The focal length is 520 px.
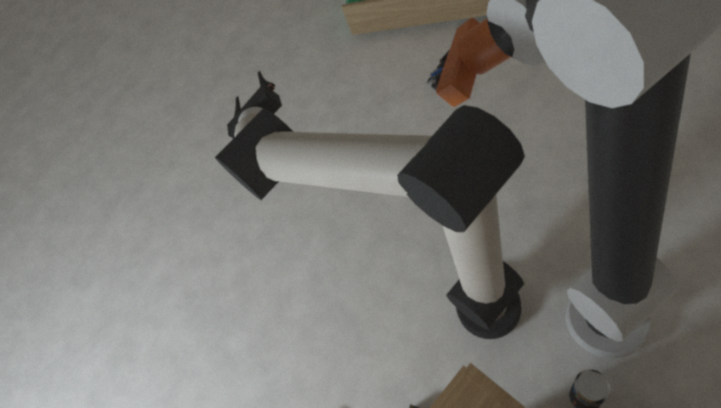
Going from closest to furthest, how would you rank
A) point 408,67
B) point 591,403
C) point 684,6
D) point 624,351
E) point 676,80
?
1. point 684,6
2. point 676,80
3. point 591,403
4. point 624,351
5. point 408,67

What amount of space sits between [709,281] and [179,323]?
3.698 ft

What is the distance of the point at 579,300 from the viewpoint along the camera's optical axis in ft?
2.772

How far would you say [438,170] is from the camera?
1.773 feet

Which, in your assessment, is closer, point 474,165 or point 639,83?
point 639,83

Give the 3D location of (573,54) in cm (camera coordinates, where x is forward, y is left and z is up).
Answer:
(42.8, -17.5, 12.2)

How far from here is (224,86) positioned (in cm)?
158.7

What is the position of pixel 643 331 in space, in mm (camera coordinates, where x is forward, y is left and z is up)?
(937, -507, -228)

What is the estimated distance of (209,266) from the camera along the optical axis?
130.0 centimetres

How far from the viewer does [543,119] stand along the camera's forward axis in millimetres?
1231

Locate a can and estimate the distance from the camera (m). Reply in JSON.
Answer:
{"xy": [589, 389], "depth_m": 0.830}

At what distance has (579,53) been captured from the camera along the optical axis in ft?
1.379

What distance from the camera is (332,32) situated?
5.133 feet

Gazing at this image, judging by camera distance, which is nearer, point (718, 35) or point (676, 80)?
point (676, 80)

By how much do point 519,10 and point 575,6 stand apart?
292mm

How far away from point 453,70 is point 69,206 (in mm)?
1260

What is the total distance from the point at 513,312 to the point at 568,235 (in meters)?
0.211

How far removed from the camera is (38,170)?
1.644 meters
